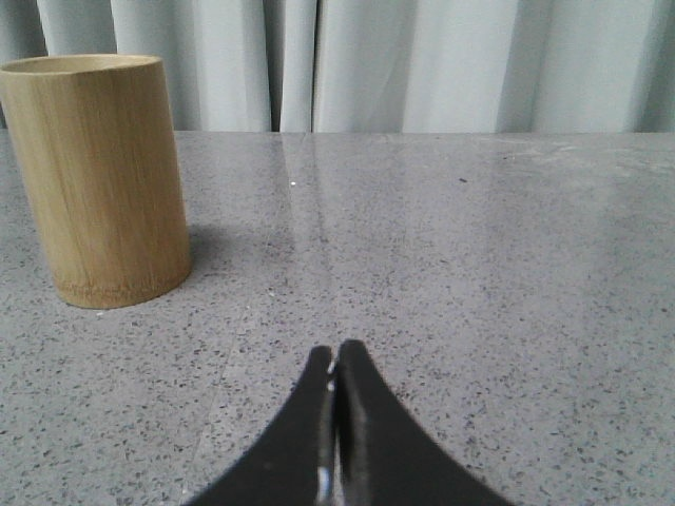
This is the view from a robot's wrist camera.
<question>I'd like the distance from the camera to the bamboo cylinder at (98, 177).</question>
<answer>Approx. 25.8 centimeters</answer>
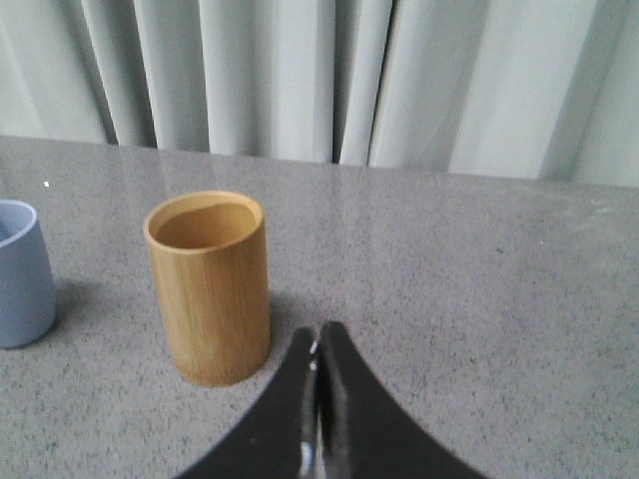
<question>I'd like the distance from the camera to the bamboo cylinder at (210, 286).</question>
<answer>Approx. 31.6 centimeters</answer>
